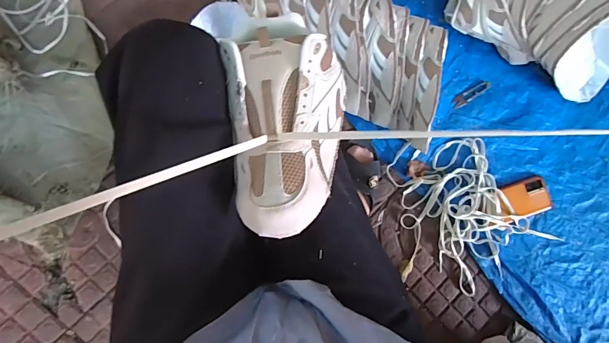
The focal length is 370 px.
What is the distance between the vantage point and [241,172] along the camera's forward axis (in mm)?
395

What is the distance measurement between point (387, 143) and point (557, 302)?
497 millimetres

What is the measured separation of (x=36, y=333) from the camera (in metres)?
0.70

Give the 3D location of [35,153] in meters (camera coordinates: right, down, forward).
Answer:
(-0.468, -0.033, 0.680)

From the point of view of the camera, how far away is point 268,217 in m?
0.36

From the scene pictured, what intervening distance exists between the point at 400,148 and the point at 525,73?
34.9 centimetres

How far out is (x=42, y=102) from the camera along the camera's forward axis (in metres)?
0.70

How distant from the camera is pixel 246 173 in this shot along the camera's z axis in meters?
0.39

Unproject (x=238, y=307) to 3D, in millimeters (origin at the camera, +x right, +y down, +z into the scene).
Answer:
(-67, 141, 400)

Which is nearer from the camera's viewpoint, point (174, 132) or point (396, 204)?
point (174, 132)

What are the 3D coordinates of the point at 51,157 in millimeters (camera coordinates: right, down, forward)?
(-438, -25, 677)

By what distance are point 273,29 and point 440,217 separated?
0.55 meters

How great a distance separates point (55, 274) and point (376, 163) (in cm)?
62.8

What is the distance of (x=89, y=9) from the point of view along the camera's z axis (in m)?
0.74

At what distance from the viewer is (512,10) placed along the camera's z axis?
69.5 centimetres

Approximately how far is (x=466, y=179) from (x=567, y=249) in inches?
10.97

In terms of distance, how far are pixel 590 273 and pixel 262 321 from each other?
79.4 centimetres

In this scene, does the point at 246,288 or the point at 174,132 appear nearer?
the point at 174,132

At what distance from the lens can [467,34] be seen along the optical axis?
0.79 metres

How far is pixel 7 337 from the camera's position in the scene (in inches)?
26.98

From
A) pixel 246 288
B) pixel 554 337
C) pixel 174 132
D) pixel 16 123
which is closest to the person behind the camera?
pixel 174 132

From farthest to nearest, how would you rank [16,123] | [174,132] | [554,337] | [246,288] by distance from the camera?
[554,337]
[16,123]
[246,288]
[174,132]

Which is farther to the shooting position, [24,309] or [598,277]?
[598,277]
